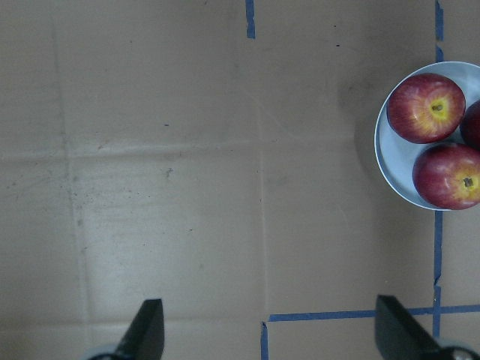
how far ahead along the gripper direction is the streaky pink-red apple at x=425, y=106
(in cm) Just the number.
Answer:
22.6
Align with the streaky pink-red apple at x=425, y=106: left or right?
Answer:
right
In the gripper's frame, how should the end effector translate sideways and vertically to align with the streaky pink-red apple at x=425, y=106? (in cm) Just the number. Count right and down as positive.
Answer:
[18.3, -11.5]
